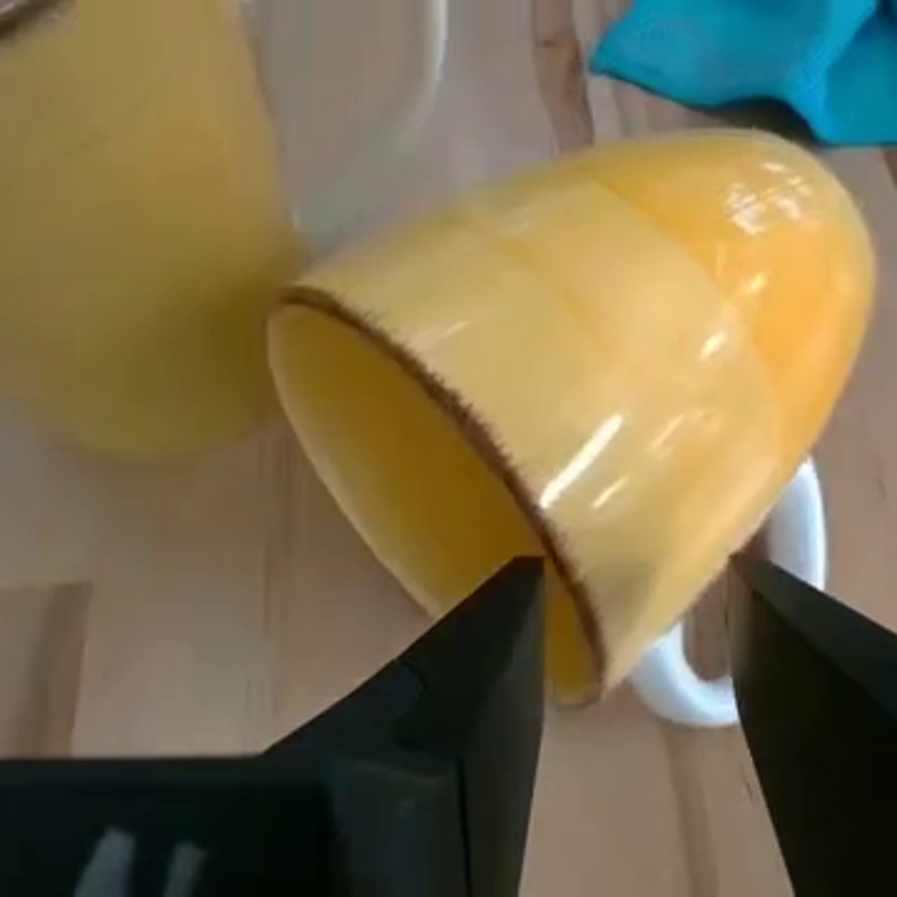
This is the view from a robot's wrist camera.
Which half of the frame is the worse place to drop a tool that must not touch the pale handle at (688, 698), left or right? right
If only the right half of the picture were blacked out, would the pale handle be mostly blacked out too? yes
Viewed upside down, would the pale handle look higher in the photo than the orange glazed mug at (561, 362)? yes
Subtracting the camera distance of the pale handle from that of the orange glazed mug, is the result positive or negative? negative
